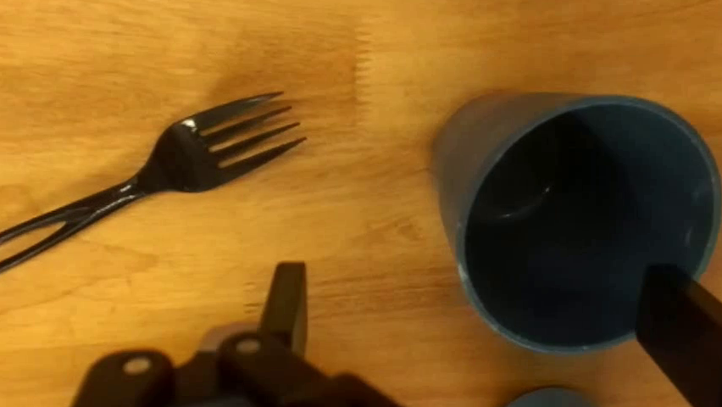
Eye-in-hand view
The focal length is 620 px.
Looking at this photo, what's the depth of point column 540, row 398?
Answer: Roughly 11.2 in.
Determine whether point column 441, row 402 or point column 38, row 9 is closer to the camera.
Answer: Point column 38, row 9.
Depth-wise, which is further back, point column 205, row 271 or point column 638, row 133?
Answer: Point column 205, row 271.
Let me know the depth of point column 116, row 200.
Answer: Roughly 9.2 in.
What's the depth of point column 542, row 143 in this frame?
Answer: Roughly 10.0 in.
Point column 540, row 398 to point column 116, row 200, how far?
Answer: Roughly 8.0 in.
